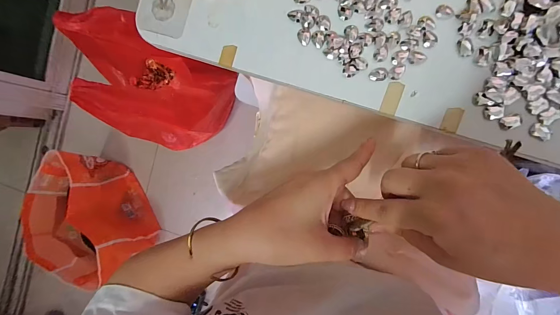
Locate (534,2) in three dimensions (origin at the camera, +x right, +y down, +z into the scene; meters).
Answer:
(0.228, -0.140, 0.256)

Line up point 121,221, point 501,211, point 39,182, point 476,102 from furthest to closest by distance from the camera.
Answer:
point 121,221, point 39,182, point 476,102, point 501,211

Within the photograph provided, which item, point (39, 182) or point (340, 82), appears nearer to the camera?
point (340, 82)

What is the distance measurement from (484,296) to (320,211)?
766mm

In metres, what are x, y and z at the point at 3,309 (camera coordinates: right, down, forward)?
(-0.976, 0.537, 1.010)

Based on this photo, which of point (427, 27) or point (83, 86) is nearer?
point (427, 27)

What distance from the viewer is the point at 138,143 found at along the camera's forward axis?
89.8cm

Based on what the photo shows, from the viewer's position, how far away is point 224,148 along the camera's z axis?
873 mm

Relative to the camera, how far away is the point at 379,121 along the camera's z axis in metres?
0.340

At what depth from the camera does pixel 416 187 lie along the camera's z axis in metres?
0.188

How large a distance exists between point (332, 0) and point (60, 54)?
979 mm

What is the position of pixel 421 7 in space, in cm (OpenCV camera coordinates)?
(13.6, -14.4, 27.5)

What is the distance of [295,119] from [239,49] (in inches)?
4.87

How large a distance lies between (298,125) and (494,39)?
0.222 meters

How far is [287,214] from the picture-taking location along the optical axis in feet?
0.694

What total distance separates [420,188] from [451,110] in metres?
0.132

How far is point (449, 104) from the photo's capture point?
0.273 m

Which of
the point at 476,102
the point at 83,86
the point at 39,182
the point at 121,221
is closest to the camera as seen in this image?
the point at 476,102

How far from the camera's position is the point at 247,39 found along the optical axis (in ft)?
0.993

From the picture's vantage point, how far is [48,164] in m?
0.761

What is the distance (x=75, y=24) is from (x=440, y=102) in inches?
22.95

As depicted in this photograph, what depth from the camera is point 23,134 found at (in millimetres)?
918

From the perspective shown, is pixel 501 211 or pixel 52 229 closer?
pixel 501 211
